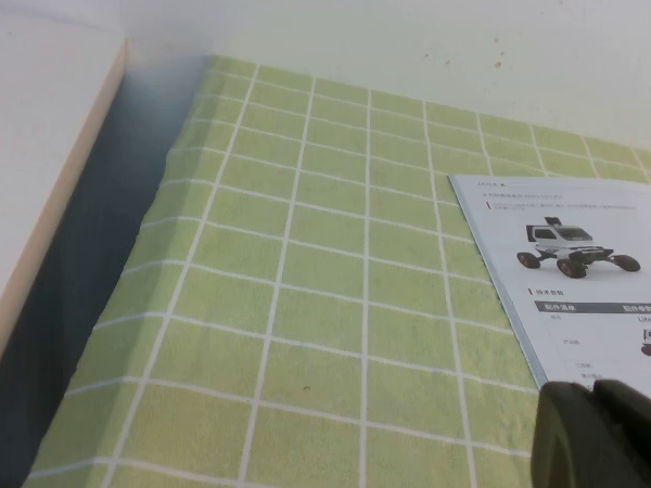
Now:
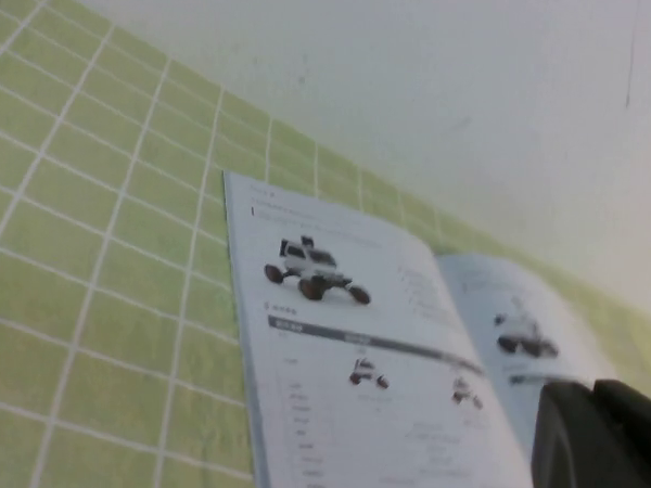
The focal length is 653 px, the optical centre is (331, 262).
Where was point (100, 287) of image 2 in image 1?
[372, 302]
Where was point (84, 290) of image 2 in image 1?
[360, 306]
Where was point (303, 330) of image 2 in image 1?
[575, 309]
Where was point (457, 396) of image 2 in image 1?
out of view
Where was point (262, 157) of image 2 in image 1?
[481, 154]
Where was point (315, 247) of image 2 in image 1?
[563, 225]
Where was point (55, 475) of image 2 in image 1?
[382, 473]
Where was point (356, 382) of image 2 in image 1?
[650, 353]
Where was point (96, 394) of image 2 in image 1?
[395, 396]
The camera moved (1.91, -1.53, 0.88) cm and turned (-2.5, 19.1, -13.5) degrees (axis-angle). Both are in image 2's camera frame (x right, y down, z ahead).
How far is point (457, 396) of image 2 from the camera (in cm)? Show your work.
Same point in image 1: out of view, so can't triangulate
Depth ≈ 44.6 cm
